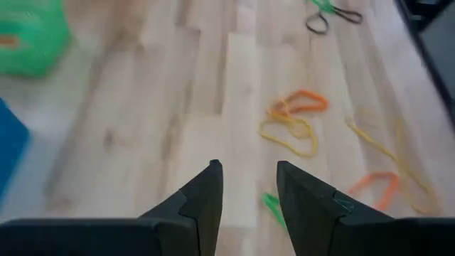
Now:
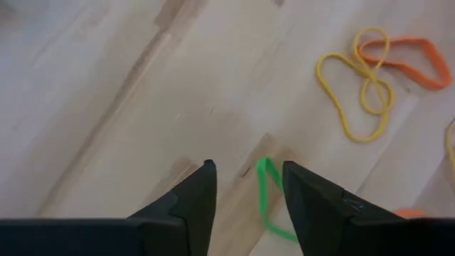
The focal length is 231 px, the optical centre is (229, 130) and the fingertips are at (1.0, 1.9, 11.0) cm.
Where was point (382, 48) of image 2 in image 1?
[284, 105]
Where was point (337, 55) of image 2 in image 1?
[265, 121]
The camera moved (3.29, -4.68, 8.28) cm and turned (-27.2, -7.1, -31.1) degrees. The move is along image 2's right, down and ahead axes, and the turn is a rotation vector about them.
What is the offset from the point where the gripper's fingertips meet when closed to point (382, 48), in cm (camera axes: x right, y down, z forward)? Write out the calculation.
Same point in image 1: (284, 105)
Lens distortion: small, but the point shifts too little to triangulate reliably
Depth: about 17.6 cm
Right of the camera: about 11.8 cm
Down from the camera: about -6.3 cm
Offset = (right, down, depth) - fingertips = (11.8, -6.3, 17.6) - (1.0, 1.9, 11.0) = (10.8, -8.2, 6.6) cm
Between the fingers? no
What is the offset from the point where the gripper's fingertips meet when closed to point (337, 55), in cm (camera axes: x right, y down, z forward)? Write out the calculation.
Same point in image 1: (265, 121)
Lens distortion: small
With the camera's turn undone = (265, 121) rotated by (27.2, 7.1, 31.1) degrees = (332, 37)
Disparity in y = 37 - 55 = -18 px
Pixels from centre = 37 - 130 = -93 px
Depth = (focal length * move down - pixels from centre * move ahead) / disparity = (231 * (-4.68) - (-93) * 8.28) / (-18) = (-1081.08 - (-770.04)) / (-18) = -311.04 / (-18) = 17.3 cm
Right of the camera = (x - centre x) * depth / focal length = (337 - 229) * 17.3 / 231 = 8.1 cm
Down from the camera = (y - centre y) * depth / focal length = (55 - 130) * 17.3 / 231 = -5.6 cm
Offset = (right, down, depth) - fingertips = (8.1, -5.6, 17.3) - (1.0, 1.9, 11.0) = (7.1, -7.5, 6.3) cm
Between the fingers? no
